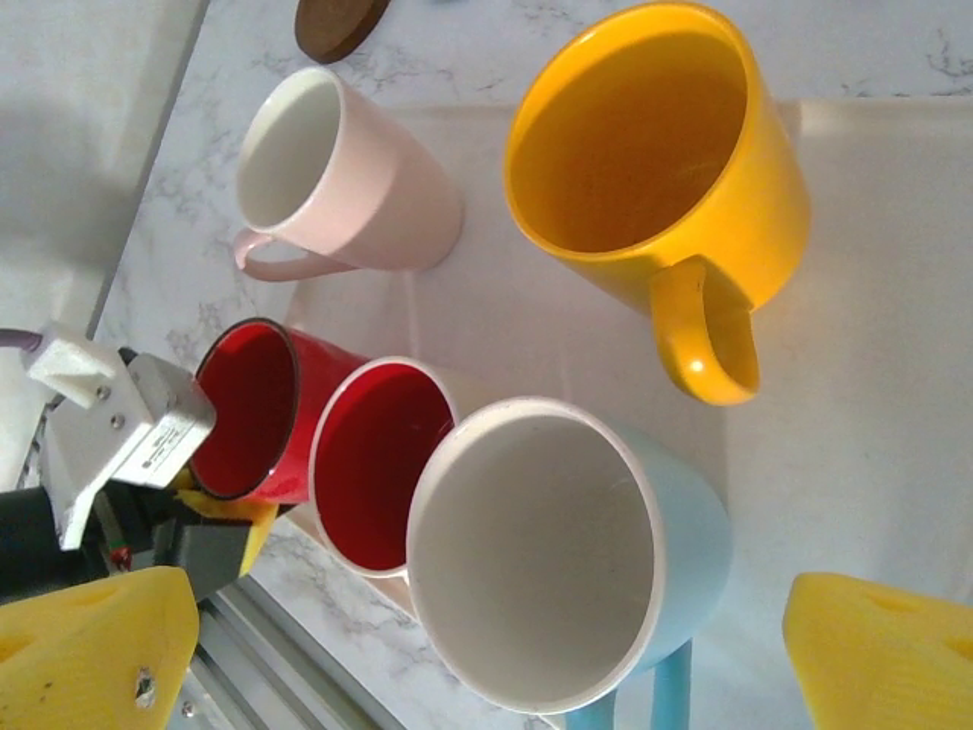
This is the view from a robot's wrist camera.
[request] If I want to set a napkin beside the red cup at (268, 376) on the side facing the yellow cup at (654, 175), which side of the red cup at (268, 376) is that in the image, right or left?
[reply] Right
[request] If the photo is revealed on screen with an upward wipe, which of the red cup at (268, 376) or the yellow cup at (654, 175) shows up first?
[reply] The red cup
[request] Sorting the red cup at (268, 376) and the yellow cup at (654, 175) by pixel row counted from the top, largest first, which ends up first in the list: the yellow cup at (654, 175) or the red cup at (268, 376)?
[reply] The red cup
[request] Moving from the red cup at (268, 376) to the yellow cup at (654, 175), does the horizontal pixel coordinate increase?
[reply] Yes
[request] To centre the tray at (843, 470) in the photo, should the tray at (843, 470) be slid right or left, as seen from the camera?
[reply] Left
